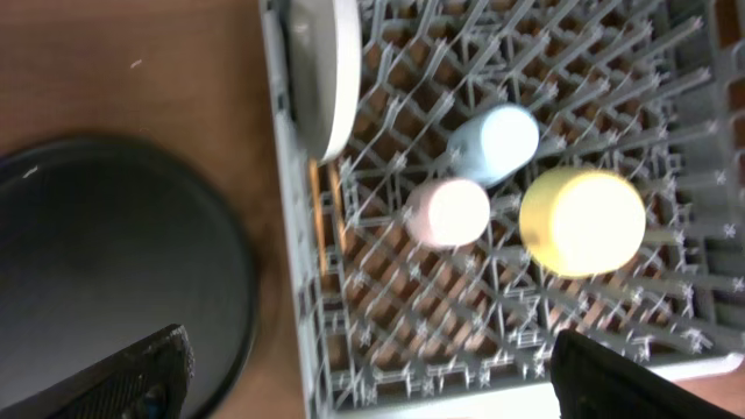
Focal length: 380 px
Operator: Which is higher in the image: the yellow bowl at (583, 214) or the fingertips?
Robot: the yellow bowl at (583, 214)
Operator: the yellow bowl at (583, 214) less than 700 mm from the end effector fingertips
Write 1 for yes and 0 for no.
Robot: 1
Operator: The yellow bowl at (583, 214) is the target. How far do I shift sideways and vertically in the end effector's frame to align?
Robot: right: 205 mm / down: 85 mm
